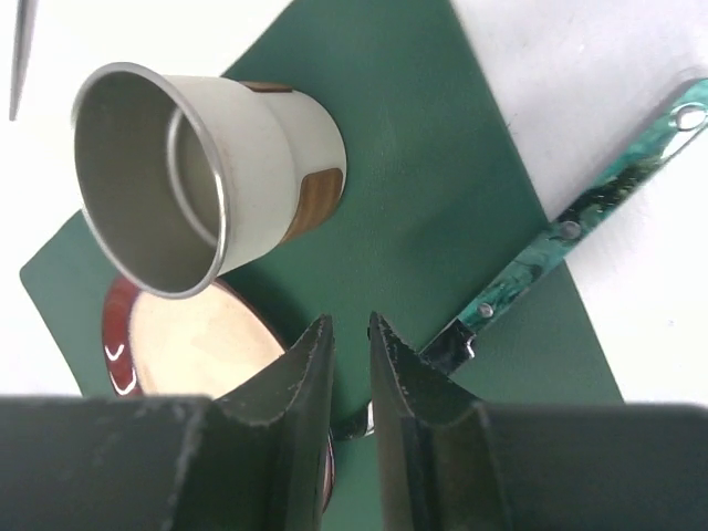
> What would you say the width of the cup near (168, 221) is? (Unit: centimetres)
Approximately 10.1 centimeters
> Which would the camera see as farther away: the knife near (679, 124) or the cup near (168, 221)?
The cup
